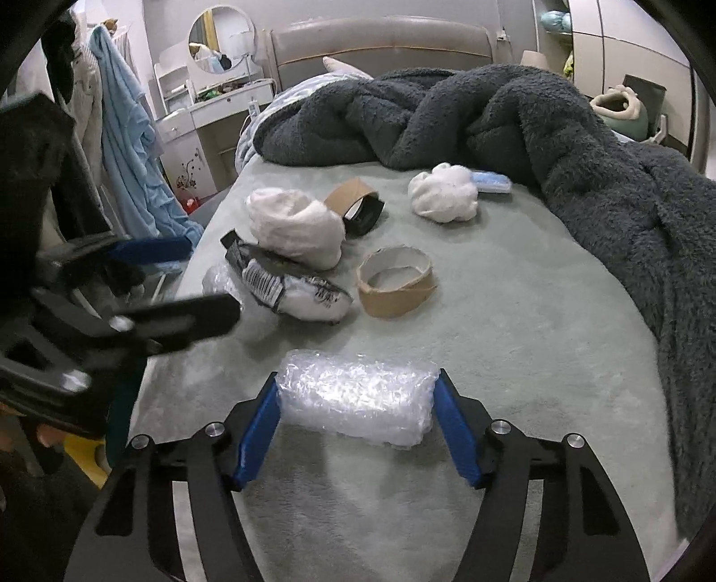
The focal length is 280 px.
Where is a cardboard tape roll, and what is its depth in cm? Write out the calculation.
Location: (384, 281)
Edges: (358, 288), (432, 273)
Apparent size = √((432 - 358)² + (288 - 273)²) = 76 px
Actual size ≈ 4.5 cm
Depth = focal length · actual size / apparent size = 280 · 4.5 / 76 = 16.6 cm
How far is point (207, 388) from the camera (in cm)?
13.9
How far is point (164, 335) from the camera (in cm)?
7.3
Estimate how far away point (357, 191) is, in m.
0.207
